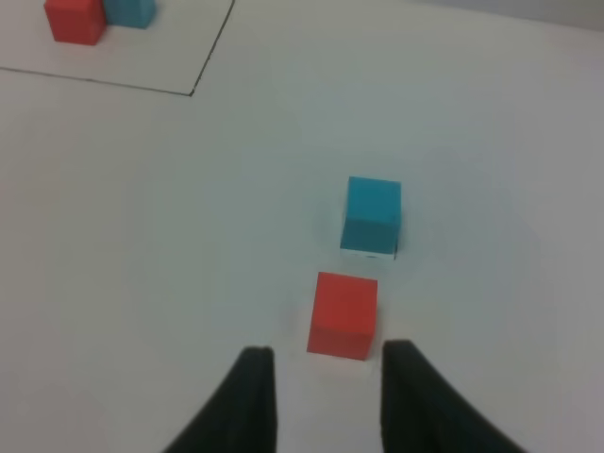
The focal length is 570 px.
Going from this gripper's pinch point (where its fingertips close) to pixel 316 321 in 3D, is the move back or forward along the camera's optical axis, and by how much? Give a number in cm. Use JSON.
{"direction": "forward", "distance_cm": 22.3}

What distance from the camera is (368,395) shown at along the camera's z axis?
1.157 ft

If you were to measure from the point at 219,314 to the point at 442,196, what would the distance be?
0.21m

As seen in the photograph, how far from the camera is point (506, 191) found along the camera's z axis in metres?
0.47

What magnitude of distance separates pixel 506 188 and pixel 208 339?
0.27 metres

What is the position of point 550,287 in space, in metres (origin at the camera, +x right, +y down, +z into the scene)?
(0.180, 0.041, 0.412)

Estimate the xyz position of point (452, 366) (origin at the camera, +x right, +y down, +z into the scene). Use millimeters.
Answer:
(98, 88, 368)

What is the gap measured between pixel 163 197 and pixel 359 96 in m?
0.21

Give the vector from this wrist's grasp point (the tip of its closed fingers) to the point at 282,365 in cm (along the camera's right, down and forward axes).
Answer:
(-1.6, 5.5, 24.2)

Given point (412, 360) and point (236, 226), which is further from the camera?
point (236, 226)

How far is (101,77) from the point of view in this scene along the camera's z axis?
0.53m

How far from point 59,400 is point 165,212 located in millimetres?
154

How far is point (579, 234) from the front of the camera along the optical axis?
0.45m

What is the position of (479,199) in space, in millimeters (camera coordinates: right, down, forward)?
(146, -25, 463)

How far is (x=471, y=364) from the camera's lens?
1.213 ft

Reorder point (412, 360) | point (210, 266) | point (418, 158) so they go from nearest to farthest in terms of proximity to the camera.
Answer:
point (412, 360) < point (210, 266) < point (418, 158)

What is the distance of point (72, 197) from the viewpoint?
44.0 cm

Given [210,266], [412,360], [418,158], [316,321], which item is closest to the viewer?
[412,360]

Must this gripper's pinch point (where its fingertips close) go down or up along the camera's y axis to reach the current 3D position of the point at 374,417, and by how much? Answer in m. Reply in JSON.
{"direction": "down", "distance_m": 0.082}

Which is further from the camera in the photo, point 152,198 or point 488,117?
point 488,117

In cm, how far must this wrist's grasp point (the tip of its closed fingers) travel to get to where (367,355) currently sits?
25.0

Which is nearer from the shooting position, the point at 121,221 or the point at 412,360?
the point at 412,360

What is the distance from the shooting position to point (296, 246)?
0.42 meters

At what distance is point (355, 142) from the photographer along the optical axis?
498 mm

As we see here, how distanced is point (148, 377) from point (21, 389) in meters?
0.07

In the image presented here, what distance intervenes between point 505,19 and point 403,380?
63.6 centimetres

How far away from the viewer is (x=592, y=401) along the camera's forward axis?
0.36m
